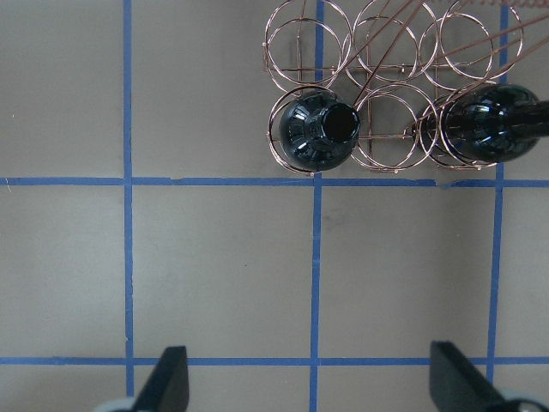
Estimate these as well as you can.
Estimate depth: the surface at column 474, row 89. The surface at column 474, row 89 sits about 38 cm away.
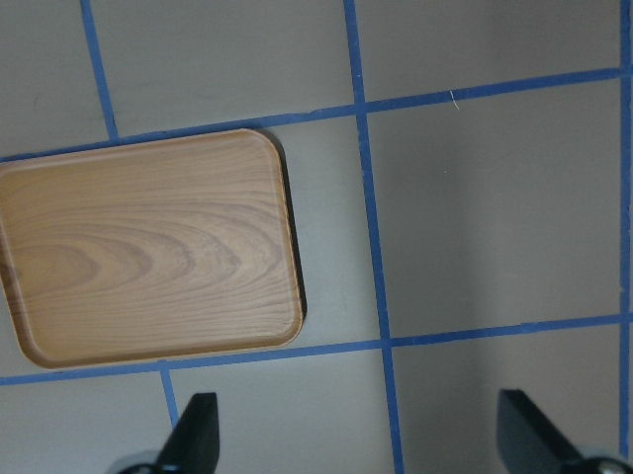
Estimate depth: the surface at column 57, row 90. The surface at column 57, row 90 sits about 44 cm away.
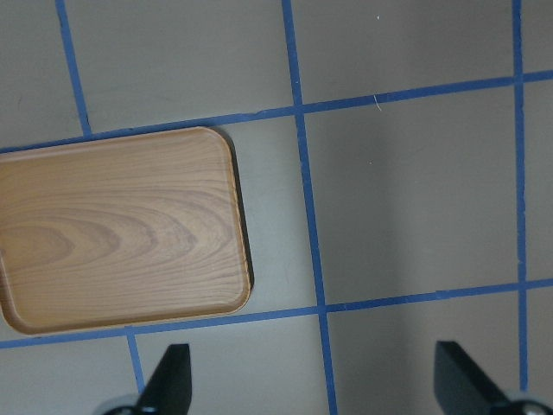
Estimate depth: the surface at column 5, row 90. The surface at column 5, row 90 sits about 45 cm away.
